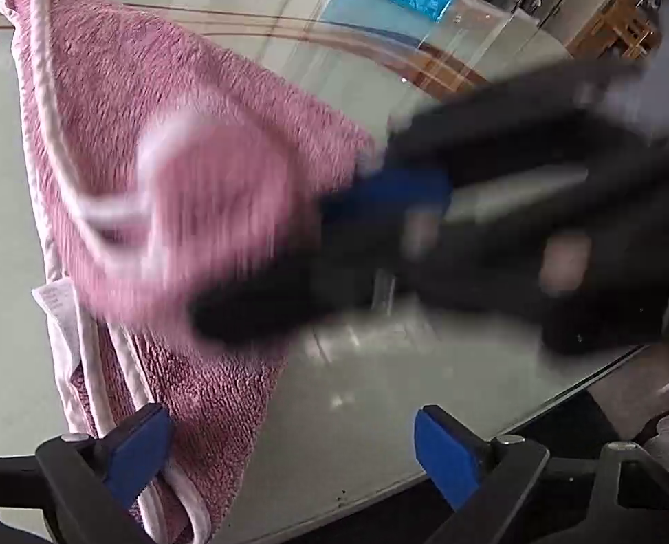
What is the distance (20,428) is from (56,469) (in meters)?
0.074

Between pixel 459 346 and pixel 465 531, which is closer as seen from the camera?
pixel 465 531

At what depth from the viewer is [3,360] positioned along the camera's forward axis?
0.145 meters

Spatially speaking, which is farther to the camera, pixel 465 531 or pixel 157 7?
pixel 157 7

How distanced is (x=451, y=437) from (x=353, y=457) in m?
0.083

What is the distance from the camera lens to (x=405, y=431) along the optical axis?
8.17 inches

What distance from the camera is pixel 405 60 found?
1.458ft

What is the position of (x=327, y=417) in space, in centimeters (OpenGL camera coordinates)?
(-0.2, -5.6, -19.4)

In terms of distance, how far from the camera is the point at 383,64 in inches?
16.27

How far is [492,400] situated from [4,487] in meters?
0.220

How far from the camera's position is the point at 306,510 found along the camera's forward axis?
170 millimetres

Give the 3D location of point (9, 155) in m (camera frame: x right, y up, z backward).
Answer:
(-0.142, 0.054, -0.191)

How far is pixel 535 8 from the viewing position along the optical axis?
2.504m

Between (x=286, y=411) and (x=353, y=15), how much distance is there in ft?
1.357

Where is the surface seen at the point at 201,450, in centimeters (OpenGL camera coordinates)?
(-3.8, -5.1, -13.8)

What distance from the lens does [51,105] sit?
0.397 ft

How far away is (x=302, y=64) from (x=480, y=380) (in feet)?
0.800

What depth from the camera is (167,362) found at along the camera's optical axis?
14.3 cm

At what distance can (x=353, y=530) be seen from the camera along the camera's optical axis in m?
0.174

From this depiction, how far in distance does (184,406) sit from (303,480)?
5.9cm

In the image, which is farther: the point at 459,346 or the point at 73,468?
the point at 459,346

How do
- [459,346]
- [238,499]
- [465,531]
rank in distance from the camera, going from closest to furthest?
[465,531] → [238,499] → [459,346]

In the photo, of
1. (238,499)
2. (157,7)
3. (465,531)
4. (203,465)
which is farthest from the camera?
(157,7)
